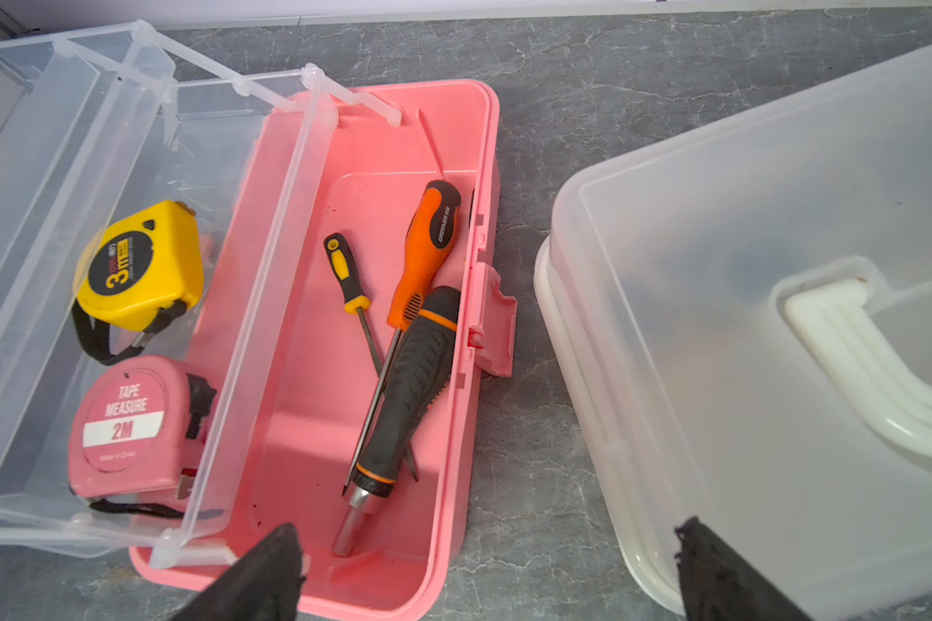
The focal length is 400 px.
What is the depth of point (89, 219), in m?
0.211
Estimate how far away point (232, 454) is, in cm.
18.1
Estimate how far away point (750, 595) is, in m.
0.075
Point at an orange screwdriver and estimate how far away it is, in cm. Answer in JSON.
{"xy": [430, 238], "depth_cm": 26.3}
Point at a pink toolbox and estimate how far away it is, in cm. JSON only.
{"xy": [438, 107], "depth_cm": 26.0}
